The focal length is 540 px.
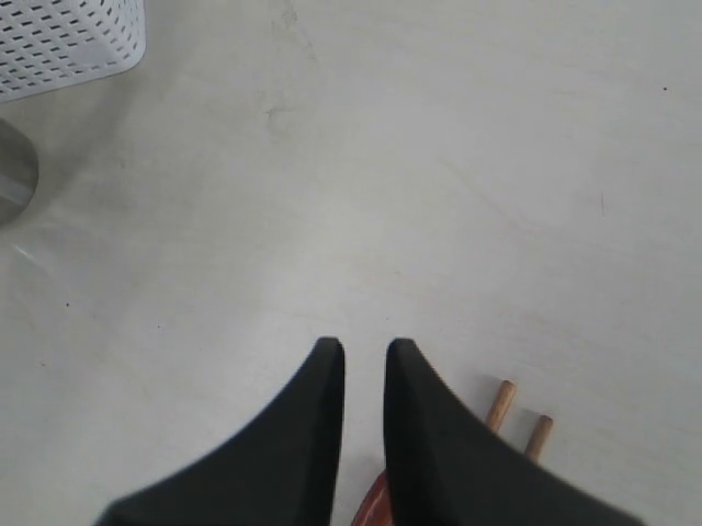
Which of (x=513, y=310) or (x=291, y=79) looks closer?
(x=513, y=310)

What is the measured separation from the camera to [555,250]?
0.26 meters

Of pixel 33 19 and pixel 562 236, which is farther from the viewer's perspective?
pixel 562 236

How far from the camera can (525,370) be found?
249 millimetres

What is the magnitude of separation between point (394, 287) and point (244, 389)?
0.09 m

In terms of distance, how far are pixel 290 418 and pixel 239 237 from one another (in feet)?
0.68

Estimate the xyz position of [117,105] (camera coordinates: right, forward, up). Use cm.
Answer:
(-13.0, 30.5, 7.6)

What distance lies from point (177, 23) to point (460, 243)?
0.675 feet

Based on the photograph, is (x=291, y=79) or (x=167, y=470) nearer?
(x=167, y=470)

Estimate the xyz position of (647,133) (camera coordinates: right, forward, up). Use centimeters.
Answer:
(14.7, 26.9, 5.3)

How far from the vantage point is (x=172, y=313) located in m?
0.27

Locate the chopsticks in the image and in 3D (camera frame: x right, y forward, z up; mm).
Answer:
[502, 402], at (68, 242, -72)

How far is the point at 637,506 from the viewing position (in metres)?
0.23

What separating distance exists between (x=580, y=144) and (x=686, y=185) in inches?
2.04

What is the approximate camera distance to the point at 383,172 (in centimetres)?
27.9

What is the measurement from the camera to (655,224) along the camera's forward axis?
0.848 ft

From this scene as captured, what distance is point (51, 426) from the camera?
267mm

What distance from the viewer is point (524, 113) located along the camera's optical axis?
0.28 m
